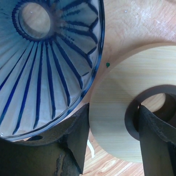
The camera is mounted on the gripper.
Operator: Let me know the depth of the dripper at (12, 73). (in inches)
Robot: 5.8 inches
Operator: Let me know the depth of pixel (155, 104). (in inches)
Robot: 6.0 inches
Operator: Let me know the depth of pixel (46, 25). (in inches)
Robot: 5.1 inches
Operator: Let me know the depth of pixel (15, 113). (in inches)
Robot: 6.3 inches
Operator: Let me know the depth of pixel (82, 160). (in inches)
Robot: 4.5 inches
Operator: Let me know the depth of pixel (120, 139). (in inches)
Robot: 5.6 inches
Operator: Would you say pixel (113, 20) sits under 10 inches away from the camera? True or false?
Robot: True
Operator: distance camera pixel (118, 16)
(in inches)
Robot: 4.8 inches
